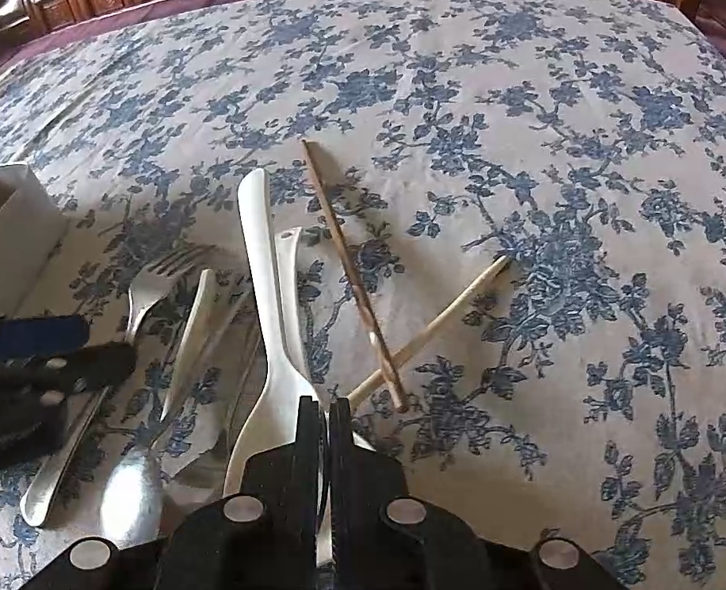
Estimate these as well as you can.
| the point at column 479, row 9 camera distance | 435 millimetres |
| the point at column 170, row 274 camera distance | 248 millimetres |
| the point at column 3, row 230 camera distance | 239 millimetres |
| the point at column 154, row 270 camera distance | 252 millimetres |
